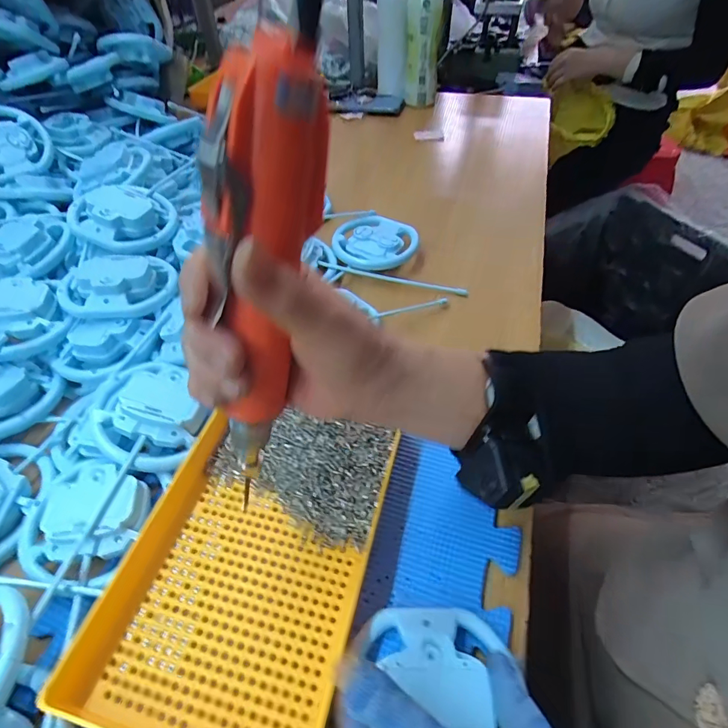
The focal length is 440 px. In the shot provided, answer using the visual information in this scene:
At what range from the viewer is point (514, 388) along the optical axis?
0.275 meters

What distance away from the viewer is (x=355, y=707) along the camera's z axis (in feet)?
0.640

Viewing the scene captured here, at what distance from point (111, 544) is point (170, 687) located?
100 mm

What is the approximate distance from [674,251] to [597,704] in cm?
147.9

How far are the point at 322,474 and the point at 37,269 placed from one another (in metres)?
0.391

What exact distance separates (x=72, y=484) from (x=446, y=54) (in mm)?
1371

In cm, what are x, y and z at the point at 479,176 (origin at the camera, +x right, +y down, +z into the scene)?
(26.3, -42.8, 99.7)

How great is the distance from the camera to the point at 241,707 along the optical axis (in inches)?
9.65

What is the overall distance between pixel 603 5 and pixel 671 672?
5.757 ft

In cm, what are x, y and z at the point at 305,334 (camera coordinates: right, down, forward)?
(-2.6, -1.3, 19.2)

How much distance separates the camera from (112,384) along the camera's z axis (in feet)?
1.237

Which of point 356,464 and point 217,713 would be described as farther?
point 356,464

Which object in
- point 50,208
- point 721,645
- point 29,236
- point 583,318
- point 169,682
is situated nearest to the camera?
point 721,645

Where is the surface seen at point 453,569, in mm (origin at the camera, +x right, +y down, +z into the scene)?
(62, 142, 301)

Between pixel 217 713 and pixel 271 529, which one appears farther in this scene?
pixel 271 529

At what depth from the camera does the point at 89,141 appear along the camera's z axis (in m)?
0.656

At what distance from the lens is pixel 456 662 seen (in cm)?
23.9

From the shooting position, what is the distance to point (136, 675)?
0.842ft

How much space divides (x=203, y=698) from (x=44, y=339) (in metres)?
0.329

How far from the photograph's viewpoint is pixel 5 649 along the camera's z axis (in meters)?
0.244

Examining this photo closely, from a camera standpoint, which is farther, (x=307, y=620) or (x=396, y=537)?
(x=396, y=537)

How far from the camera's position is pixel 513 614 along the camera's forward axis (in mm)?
286

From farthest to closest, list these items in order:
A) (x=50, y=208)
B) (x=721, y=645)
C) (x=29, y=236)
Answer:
1. (x=50, y=208)
2. (x=29, y=236)
3. (x=721, y=645)
